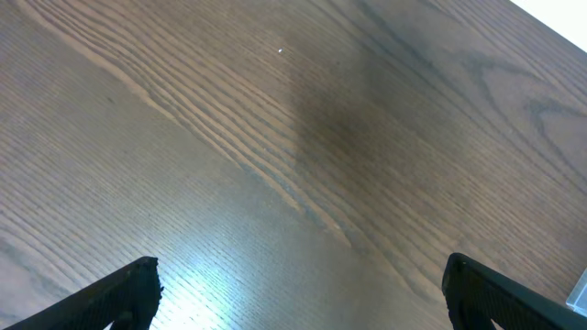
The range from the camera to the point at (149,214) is 294 mm.
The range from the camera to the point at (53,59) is 306 mm.
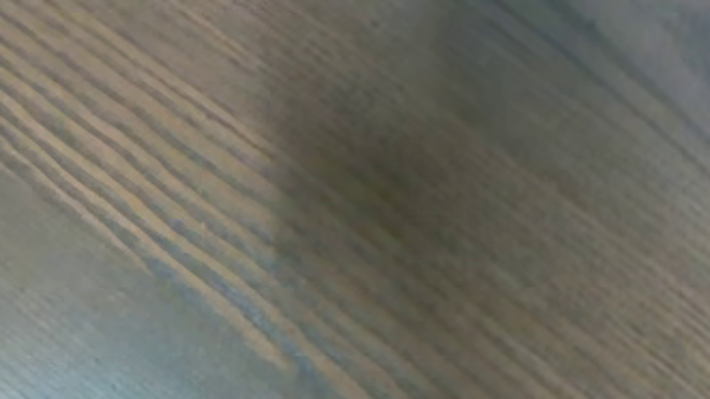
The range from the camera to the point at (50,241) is 290 mm.
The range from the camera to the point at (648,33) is 366 mm.
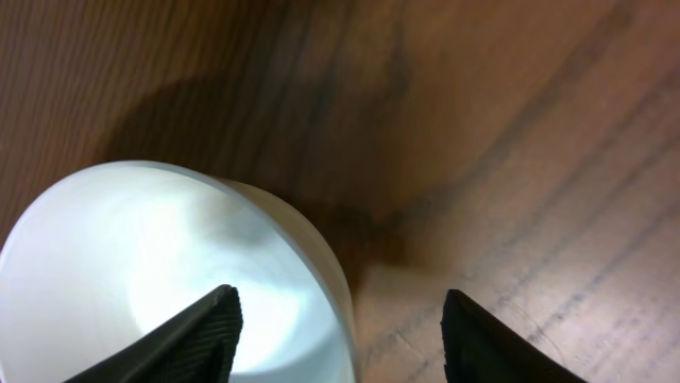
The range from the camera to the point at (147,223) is 133 mm.
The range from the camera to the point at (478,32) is 108 mm.
